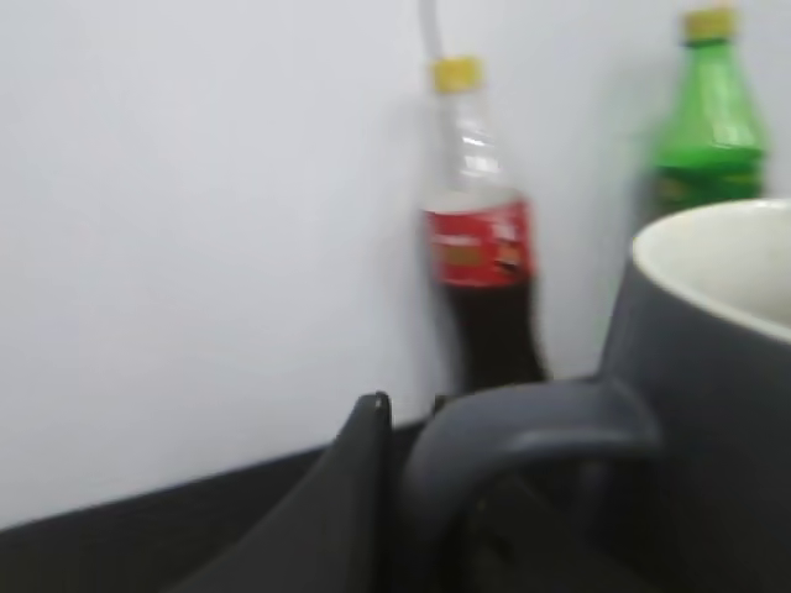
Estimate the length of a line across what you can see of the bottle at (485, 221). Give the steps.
Actual size ~ 5.8 cm
Endpoints: (429, 230), (528, 215)
Size in pixels = sqrt((528 - 429)**2 + (230 - 215)**2) = 100 px
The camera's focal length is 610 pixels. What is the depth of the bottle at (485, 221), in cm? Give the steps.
Depth = focal length * actual size / size in pixels = 610 * 5.8 / 100 = 35.4 cm
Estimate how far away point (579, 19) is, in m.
0.376
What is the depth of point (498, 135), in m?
0.386
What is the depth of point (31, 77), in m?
0.329
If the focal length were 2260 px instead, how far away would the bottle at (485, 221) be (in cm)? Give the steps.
Depth = focal length * actual size / size in pixels = 2260 * 5.8 / 100 = 131.1 cm
